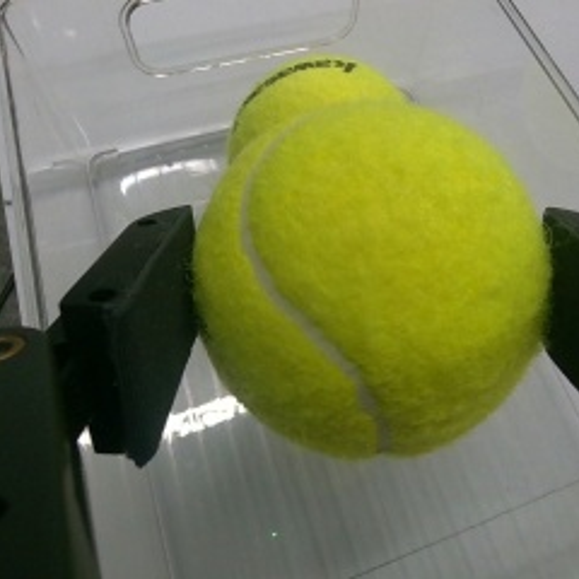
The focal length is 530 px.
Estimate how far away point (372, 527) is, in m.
0.171
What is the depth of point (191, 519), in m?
0.167
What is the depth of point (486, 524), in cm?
17.5
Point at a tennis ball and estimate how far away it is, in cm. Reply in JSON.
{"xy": [370, 276], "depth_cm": 8.3}
